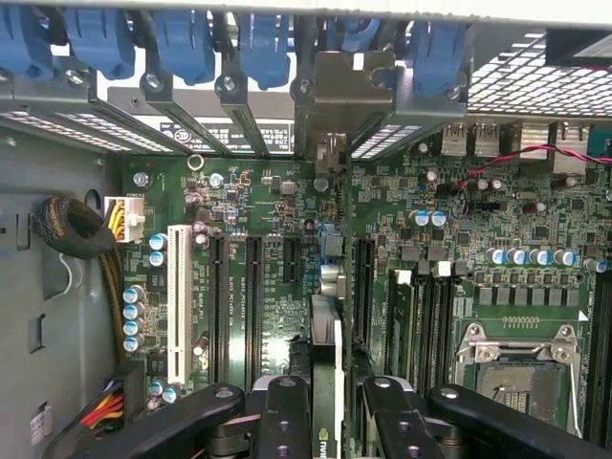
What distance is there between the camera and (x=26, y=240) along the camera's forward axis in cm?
14.6

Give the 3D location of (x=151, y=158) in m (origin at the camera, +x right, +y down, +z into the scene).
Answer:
(-0.085, -0.042, 0.207)

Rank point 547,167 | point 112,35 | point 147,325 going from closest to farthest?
point 112,35
point 547,167
point 147,325

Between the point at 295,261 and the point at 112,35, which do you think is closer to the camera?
the point at 112,35

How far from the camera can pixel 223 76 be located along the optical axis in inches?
3.90

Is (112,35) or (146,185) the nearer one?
(112,35)

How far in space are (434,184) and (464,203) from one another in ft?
0.067

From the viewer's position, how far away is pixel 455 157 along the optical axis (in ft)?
0.684

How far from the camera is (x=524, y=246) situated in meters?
0.218

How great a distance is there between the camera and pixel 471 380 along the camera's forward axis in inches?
8.68

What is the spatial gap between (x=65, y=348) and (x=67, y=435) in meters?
0.037

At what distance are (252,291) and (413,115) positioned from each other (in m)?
0.141

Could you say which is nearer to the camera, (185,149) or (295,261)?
(185,149)

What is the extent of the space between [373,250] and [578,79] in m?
0.118

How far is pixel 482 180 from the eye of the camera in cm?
20.4

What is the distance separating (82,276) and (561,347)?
268 millimetres

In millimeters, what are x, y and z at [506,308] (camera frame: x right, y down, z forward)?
(118, 44, 219)

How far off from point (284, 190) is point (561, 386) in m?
0.202

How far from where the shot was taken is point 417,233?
8.47 inches

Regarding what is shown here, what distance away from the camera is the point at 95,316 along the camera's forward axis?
195 millimetres

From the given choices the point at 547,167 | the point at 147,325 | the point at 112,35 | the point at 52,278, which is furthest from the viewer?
the point at 147,325

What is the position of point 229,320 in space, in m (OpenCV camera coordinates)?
(-0.043, 0.050, 0.215)

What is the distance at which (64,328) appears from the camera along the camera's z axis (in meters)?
0.171
